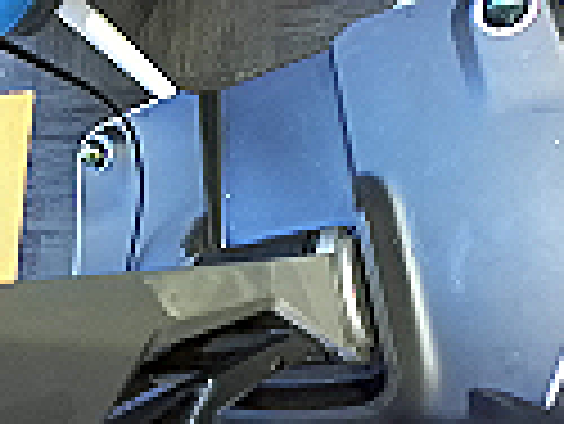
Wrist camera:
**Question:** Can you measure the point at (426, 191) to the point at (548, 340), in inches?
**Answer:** 6.4 inches

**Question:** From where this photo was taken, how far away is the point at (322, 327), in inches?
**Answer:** 11.7 inches

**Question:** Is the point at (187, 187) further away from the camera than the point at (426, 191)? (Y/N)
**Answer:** Y

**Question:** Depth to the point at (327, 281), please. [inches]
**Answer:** 12.5 inches

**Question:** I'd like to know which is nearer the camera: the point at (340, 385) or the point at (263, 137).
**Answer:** The point at (340, 385)

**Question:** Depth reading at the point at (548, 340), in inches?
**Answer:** 13.0 inches

